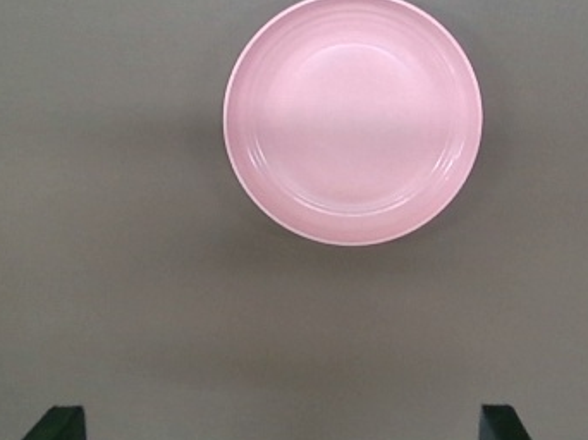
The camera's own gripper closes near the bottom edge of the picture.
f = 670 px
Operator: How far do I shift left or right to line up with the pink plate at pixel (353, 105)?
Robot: Right 31 mm
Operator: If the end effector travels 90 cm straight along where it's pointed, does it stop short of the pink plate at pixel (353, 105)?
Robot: No
